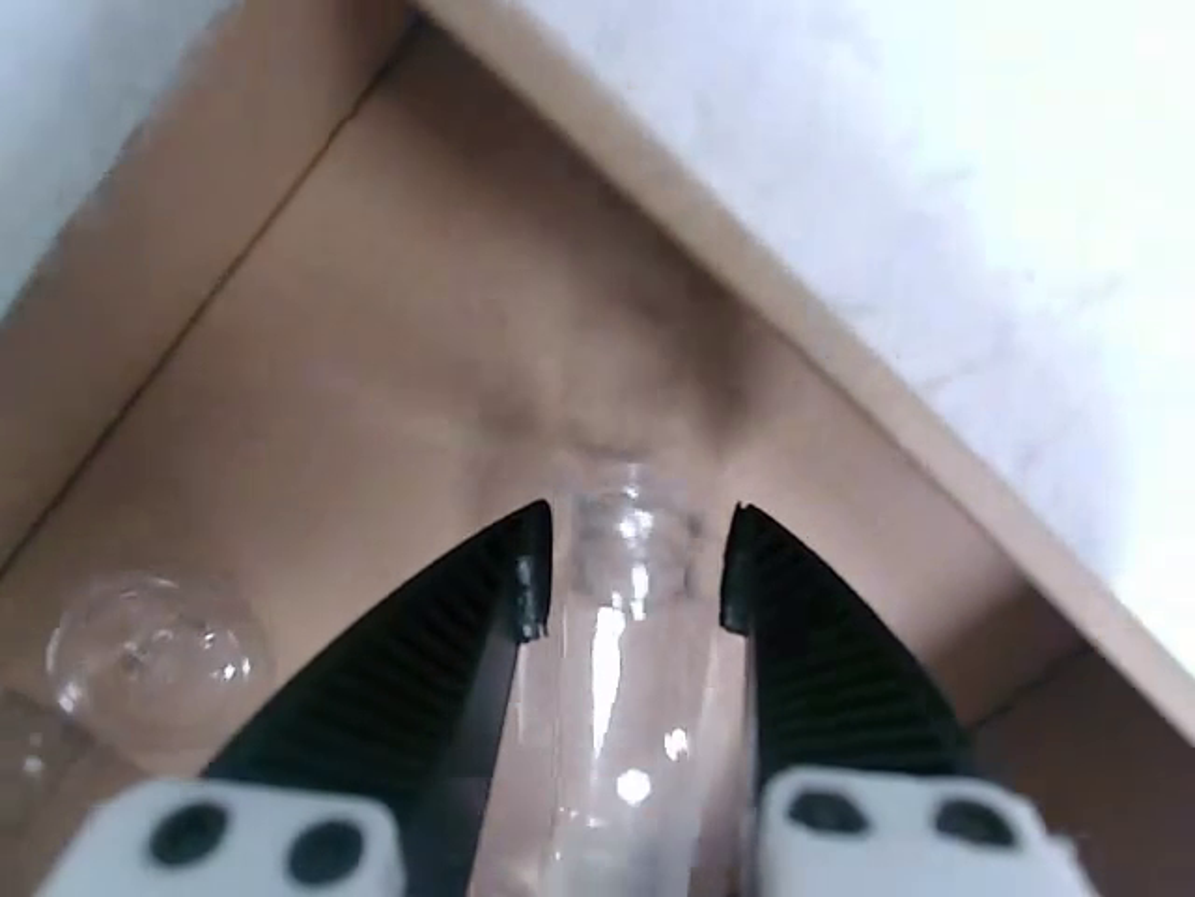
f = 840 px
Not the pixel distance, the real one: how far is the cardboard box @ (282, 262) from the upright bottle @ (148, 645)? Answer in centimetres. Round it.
8 centimetres

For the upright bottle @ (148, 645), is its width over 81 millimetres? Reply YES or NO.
NO

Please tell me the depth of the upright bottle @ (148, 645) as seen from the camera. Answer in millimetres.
156 millimetres

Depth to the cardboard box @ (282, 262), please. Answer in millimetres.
135 millimetres

